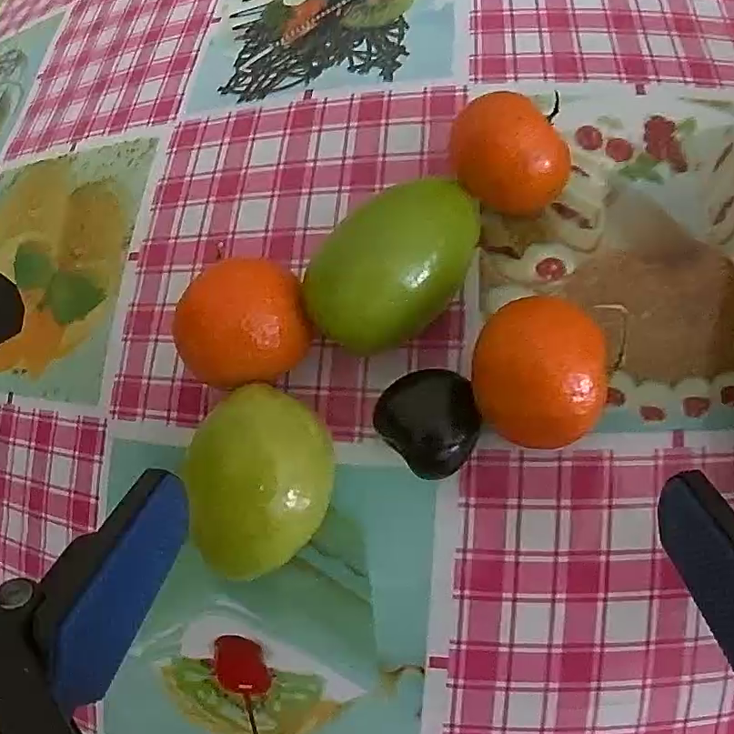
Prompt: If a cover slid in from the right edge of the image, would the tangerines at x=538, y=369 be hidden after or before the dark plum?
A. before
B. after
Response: A. before

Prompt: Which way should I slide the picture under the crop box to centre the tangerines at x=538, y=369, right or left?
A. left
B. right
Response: A. left

